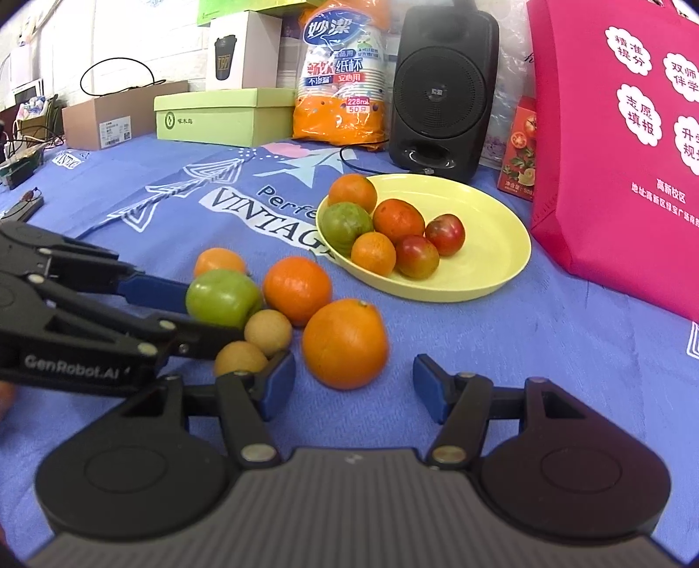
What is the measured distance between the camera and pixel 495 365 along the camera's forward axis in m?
0.169

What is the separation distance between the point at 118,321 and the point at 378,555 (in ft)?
0.365

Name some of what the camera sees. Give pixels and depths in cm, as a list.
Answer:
- big orange (345, 343): 14.0 cm

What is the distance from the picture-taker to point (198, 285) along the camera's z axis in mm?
159

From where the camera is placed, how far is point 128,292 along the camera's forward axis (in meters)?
0.152

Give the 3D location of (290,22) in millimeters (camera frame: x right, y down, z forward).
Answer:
(-115, -481, 456)

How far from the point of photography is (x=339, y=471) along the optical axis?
5.2cm

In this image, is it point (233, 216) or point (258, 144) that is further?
point (258, 144)

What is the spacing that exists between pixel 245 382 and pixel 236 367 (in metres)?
0.047

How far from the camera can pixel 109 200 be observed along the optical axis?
11.85 inches

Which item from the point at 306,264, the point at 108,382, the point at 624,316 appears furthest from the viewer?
the point at 624,316

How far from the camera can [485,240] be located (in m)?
0.276

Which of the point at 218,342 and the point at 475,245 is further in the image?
the point at 475,245

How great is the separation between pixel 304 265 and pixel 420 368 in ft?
0.298

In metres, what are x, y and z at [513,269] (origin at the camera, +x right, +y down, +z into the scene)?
(0.121, -0.008, 0.224)

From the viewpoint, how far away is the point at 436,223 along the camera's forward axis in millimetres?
240

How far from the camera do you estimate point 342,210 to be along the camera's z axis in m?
0.238

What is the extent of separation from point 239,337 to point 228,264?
5.9 centimetres
